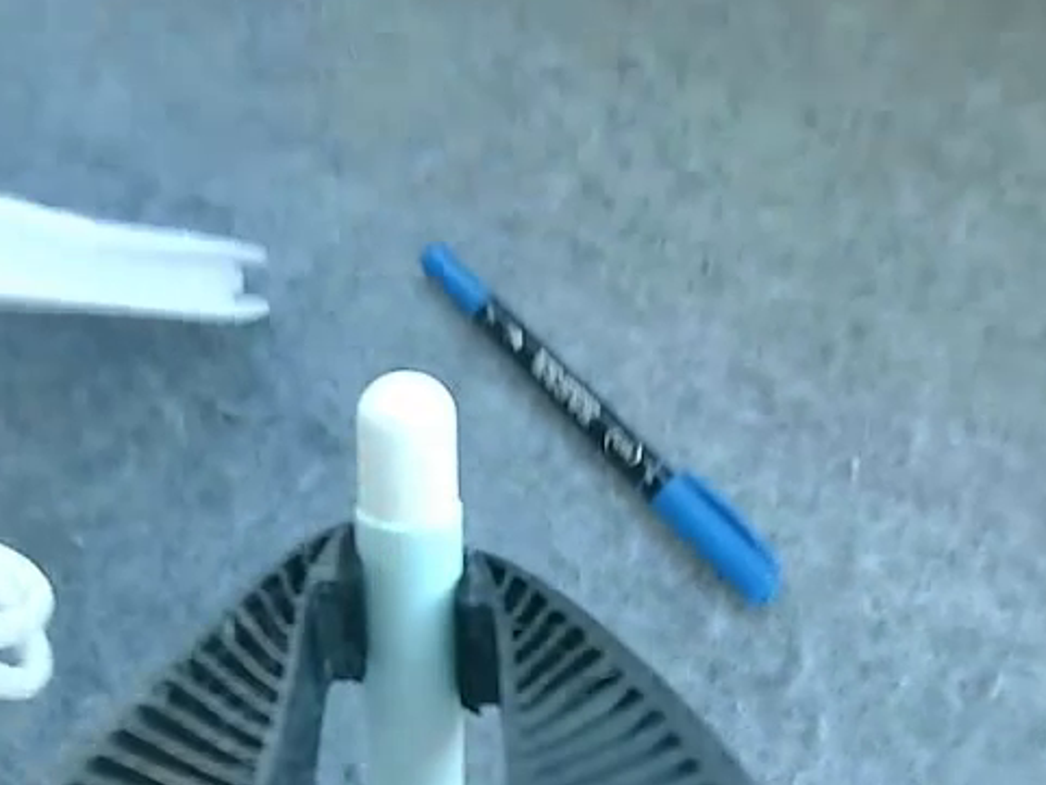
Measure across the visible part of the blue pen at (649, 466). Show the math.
Actual span ≈ 14.2 cm
Opposite edges: (429, 246), (775, 592)
Span in pixels = sqrt((775 - 429)^2 + (592 - 246)^2) = 489 px
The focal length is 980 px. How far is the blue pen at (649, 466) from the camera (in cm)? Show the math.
Distance = focal length * actual span / span in pixels = 980 * 14.2 / 489 = 28.5 cm
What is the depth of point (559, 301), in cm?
30.3
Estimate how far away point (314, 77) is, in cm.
33.0
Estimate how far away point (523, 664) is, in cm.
10.6
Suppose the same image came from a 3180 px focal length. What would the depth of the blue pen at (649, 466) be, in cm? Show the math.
Distance = focal length * actual span / span in pixels = 3180 * 14.2 / 489 = 92.3 cm
